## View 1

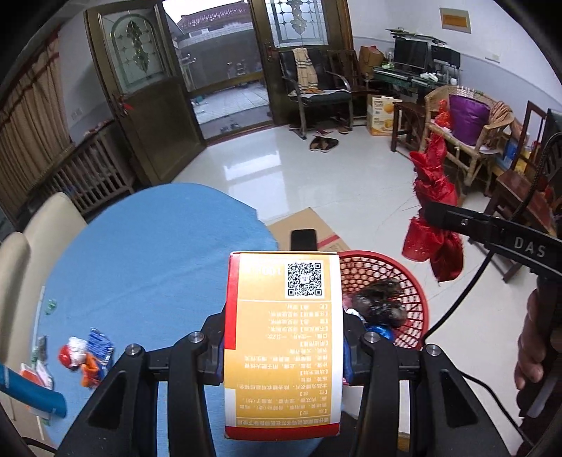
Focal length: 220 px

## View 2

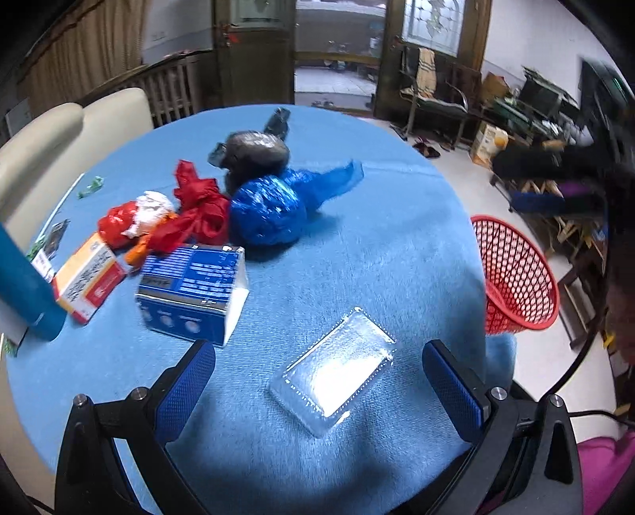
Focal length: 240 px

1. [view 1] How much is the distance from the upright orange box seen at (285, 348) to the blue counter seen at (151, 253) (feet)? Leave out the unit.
1.4
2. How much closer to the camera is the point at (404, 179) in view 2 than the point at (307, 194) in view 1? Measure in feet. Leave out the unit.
3.6
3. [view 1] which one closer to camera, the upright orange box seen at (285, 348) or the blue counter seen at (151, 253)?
upright orange box
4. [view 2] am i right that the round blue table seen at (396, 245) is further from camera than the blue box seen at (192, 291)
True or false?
True
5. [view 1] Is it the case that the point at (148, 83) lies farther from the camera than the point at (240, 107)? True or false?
False
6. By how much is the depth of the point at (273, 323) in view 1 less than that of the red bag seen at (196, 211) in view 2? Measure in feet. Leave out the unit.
0.4
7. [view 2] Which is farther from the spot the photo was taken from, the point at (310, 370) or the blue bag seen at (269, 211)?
blue bag seen at (269, 211)
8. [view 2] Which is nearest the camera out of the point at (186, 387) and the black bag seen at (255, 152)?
point at (186, 387)
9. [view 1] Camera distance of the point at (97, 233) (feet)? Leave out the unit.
1.7
